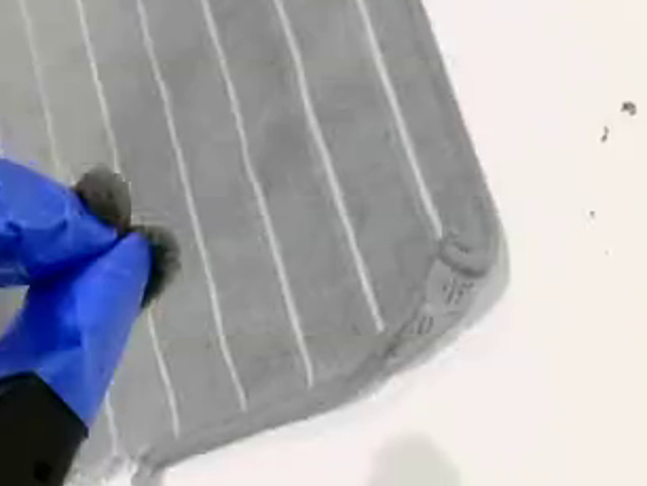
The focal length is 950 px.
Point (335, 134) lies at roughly 27.5 cm from the camera.
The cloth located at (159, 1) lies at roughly 31.2 cm from the camera.
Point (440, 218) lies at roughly 26.0 cm from the camera.
